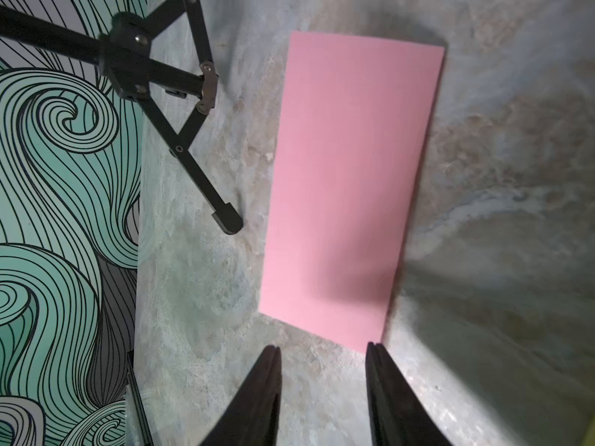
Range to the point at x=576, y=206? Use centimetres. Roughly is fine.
6 cm.
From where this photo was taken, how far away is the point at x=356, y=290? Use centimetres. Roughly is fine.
11 cm.
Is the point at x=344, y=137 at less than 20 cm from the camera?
Yes.
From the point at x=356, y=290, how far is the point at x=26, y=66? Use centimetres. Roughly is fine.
57 cm.
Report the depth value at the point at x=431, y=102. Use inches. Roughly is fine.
4 in.
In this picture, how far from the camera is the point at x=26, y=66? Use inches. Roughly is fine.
16 in.
